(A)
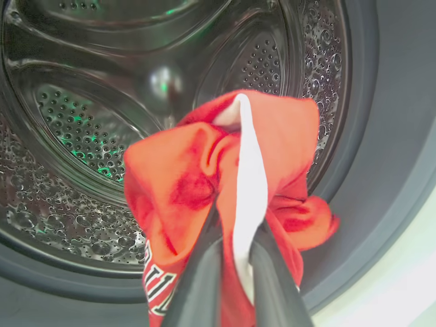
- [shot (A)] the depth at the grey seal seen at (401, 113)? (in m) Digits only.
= 0.107
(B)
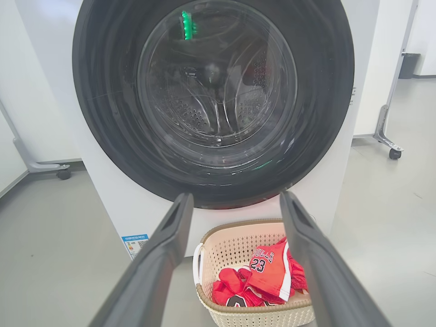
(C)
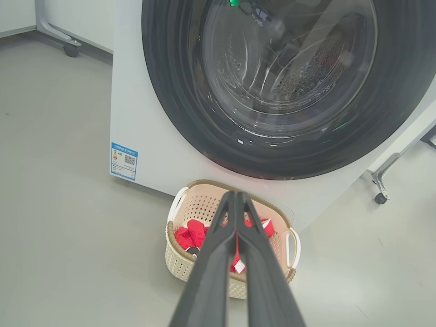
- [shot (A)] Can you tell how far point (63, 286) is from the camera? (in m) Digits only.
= 0.167
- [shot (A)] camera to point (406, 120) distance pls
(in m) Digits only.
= 0.106
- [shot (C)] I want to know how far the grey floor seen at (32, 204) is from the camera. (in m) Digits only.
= 0.505
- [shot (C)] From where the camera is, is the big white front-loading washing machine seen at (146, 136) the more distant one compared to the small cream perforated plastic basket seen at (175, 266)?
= yep
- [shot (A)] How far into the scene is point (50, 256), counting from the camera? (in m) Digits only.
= 0.180
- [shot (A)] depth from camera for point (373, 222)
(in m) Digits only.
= 0.126
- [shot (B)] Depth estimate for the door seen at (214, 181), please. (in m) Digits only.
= 0.471
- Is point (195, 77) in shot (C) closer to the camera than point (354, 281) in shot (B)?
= nope
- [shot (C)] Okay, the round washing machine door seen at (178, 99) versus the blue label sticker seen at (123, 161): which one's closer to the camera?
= round washing machine door
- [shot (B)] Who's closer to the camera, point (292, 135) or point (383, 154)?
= point (292, 135)
